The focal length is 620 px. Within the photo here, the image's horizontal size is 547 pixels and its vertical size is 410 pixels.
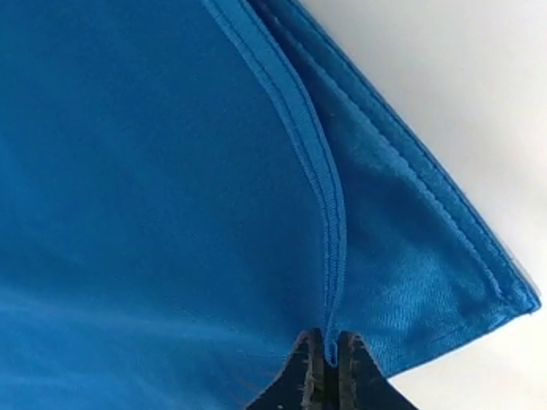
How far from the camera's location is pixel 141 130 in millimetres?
175

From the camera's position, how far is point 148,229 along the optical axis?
0.633 feet

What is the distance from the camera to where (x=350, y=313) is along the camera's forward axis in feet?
0.599

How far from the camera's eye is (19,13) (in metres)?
0.166

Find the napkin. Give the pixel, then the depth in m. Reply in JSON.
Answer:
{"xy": [63, 175], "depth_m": 0.191}

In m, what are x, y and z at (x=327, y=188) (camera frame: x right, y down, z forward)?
(0.015, -0.004, 0.167)

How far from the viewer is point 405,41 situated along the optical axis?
0.148 metres

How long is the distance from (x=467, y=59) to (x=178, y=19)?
7.0cm

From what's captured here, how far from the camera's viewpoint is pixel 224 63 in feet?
0.520

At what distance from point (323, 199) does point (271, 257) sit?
1.07 inches

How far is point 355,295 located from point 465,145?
0.054 metres

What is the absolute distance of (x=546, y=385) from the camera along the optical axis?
0.194 metres

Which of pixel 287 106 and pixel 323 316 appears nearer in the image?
pixel 287 106

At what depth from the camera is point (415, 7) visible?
143 mm

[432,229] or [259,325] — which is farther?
[259,325]

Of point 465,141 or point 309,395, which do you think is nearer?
point 309,395

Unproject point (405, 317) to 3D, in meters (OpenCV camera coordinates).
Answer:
(0.039, 0.033, 0.179)

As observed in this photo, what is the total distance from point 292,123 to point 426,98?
0.034 meters
